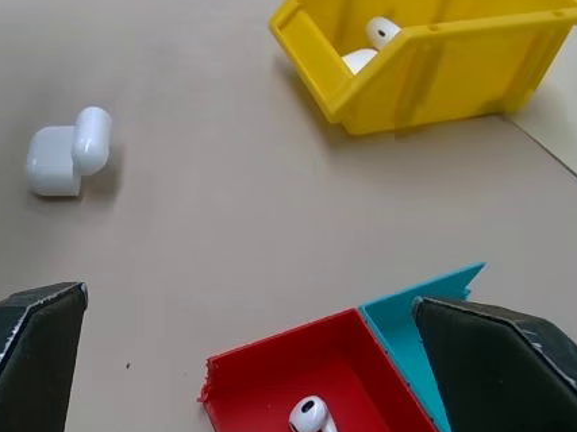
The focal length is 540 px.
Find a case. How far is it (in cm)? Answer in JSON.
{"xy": [66, 153], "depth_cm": 29.6}
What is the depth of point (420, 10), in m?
0.40
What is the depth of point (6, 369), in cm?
6.5
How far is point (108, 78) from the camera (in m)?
0.38
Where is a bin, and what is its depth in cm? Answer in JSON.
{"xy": [438, 31], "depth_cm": 29.5}
